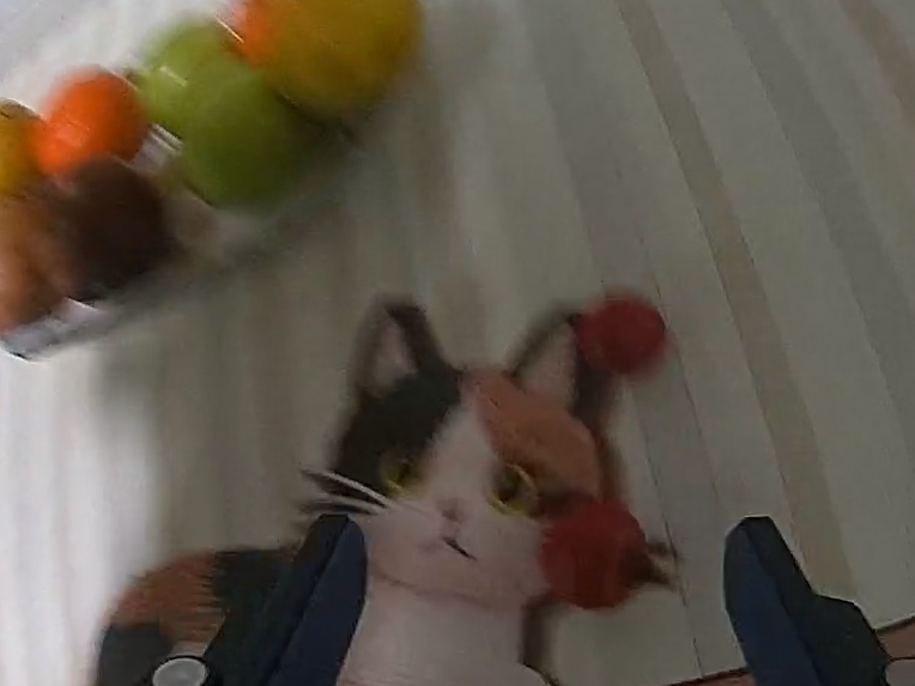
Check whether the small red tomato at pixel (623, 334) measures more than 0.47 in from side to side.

yes

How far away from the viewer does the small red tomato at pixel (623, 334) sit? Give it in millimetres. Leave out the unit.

226

